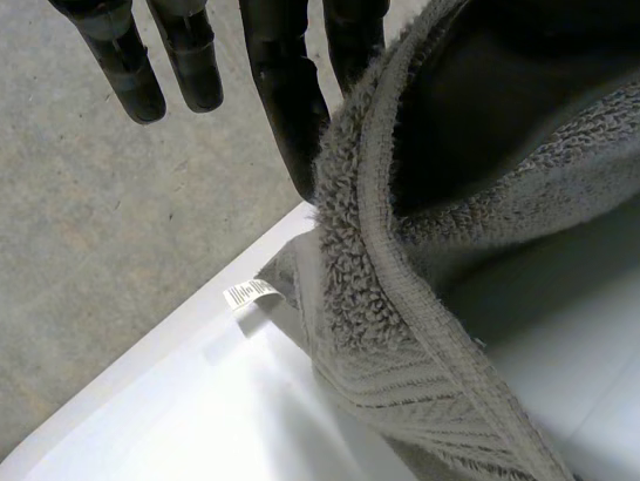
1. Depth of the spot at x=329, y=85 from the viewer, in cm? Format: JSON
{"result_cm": 68.7}
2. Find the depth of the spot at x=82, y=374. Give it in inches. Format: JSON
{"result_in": 23.4}
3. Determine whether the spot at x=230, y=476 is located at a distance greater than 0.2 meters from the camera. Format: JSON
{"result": true}
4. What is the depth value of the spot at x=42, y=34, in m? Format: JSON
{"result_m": 0.544}
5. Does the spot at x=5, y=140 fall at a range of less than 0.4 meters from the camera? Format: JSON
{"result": false}
